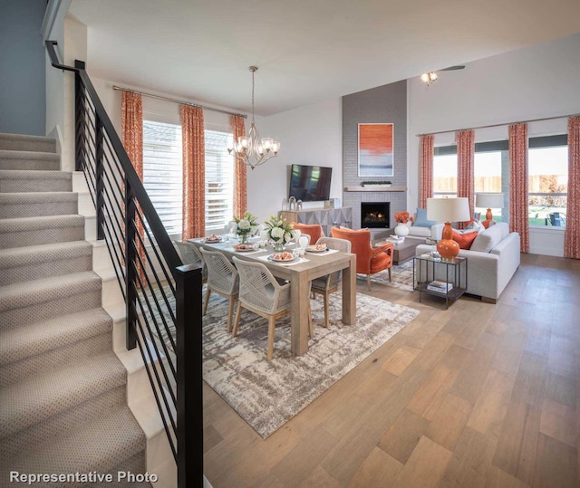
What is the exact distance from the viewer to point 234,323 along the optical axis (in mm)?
3100

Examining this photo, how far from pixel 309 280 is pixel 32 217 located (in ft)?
6.75

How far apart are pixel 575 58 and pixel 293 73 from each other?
6.16 meters

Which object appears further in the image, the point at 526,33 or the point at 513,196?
the point at 513,196

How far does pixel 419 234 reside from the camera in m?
7.08

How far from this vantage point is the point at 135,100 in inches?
178

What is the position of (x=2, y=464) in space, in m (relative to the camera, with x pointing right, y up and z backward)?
(-1.06, -0.82, -1.12)

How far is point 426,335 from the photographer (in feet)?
9.95

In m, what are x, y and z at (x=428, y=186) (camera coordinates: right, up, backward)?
(3.73, 1.57, -8.20)

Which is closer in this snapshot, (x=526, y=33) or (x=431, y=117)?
(x=526, y=33)

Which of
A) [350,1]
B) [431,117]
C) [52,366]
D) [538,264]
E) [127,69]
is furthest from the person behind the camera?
[431,117]

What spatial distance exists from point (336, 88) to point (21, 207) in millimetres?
4151

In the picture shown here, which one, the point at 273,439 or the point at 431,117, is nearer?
the point at 273,439

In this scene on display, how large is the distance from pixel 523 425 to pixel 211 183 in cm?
526

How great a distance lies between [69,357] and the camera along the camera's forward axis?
1.47 m

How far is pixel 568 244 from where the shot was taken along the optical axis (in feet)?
20.9

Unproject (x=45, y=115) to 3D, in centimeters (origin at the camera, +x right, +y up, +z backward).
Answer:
(-307, 162, -382)

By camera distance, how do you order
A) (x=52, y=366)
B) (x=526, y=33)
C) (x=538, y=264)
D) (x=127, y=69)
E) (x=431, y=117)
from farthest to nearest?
1. (x=431, y=117)
2. (x=538, y=264)
3. (x=127, y=69)
4. (x=526, y=33)
5. (x=52, y=366)

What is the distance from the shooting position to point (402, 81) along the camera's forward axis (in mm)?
8305

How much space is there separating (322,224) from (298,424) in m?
5.62

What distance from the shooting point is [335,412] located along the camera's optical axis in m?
1.99

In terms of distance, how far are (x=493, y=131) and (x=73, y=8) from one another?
26.3 feet

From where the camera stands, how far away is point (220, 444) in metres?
1.75
